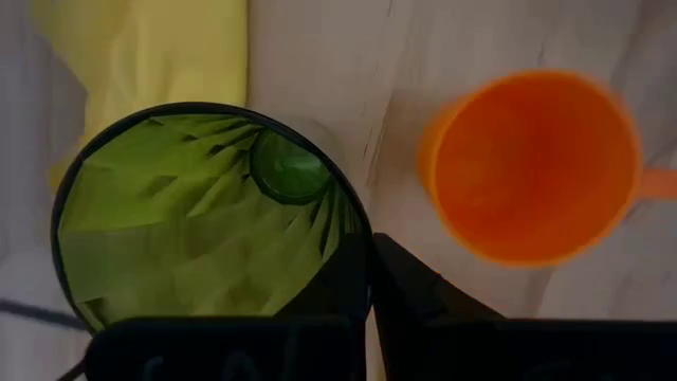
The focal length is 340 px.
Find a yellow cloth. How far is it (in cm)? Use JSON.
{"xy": [153, 52], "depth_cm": 20.2}
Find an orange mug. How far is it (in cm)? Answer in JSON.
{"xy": [534, 178], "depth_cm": 21.5}
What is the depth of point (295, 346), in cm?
3.5
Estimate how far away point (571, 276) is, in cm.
23.8
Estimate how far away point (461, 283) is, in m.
0.246
